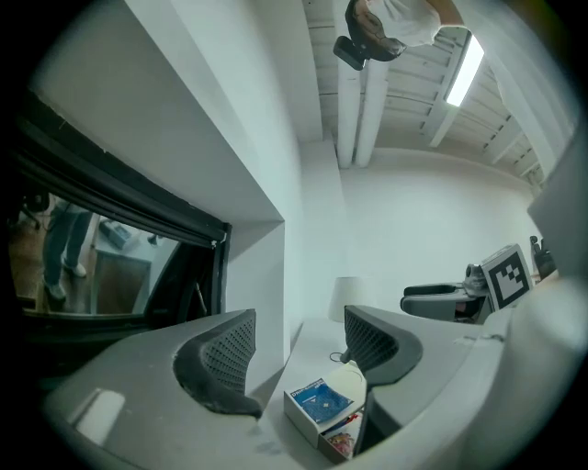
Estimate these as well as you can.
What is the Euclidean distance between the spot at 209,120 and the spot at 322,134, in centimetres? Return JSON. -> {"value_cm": 173.1}
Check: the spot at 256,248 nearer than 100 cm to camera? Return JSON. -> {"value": true}
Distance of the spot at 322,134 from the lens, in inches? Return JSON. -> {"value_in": 57.3}
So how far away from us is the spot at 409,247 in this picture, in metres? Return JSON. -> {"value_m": 1.103}
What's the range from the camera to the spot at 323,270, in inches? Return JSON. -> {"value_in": 43.2}
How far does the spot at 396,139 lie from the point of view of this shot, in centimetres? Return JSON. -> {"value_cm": 136.5}
